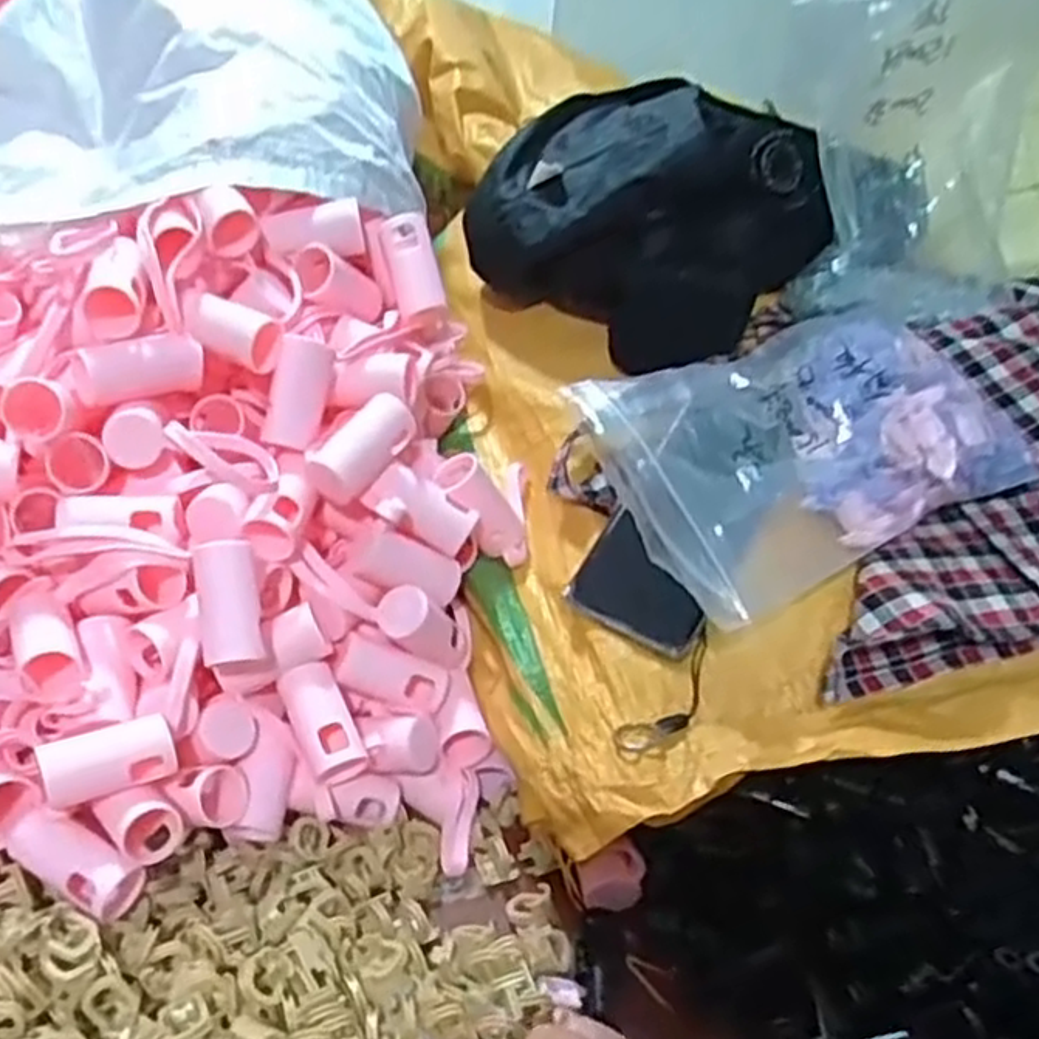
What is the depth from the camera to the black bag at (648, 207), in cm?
63.7
